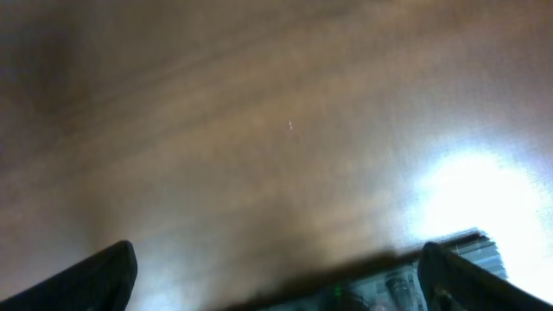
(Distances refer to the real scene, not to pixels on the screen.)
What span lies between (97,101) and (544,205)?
607 millimetres

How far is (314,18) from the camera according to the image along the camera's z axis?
349 mm

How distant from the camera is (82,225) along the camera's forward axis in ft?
1.398

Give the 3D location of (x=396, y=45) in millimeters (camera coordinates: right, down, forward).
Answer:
(150, -134, 342)

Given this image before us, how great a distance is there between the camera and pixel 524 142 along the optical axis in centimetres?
33.8

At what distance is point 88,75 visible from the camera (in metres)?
0.395

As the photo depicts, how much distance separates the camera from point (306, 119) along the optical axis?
0.366 meters

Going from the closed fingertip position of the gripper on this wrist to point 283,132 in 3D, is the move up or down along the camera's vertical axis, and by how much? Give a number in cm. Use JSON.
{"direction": "up", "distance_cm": 6.4}

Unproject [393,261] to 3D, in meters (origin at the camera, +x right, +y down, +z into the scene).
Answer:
(0.161, 0.144, 0.375)

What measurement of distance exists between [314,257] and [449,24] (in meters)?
0.339

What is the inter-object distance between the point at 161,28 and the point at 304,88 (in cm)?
20.9

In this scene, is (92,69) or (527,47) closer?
(527,47)

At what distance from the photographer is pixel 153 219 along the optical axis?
1.346ft

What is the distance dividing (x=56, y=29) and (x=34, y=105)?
0.116 metres

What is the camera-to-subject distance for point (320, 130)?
366 millimetres

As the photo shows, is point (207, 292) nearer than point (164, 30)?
No

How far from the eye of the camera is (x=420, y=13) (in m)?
0.334

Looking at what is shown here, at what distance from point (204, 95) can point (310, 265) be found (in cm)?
27.6

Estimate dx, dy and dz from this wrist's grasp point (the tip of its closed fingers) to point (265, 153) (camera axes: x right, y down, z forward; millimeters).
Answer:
(-11, -36, 283)

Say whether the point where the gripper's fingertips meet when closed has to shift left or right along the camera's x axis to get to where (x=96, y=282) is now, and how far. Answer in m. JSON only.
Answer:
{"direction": "left", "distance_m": 0.048}

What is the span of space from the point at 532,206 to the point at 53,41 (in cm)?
67.8

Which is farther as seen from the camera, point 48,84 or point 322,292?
point 48,84

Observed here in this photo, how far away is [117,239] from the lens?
16.62 inches

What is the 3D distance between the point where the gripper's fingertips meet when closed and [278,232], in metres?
0.304

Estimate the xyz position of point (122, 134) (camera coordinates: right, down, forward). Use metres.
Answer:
(-0.217, -0.029, 0.399)
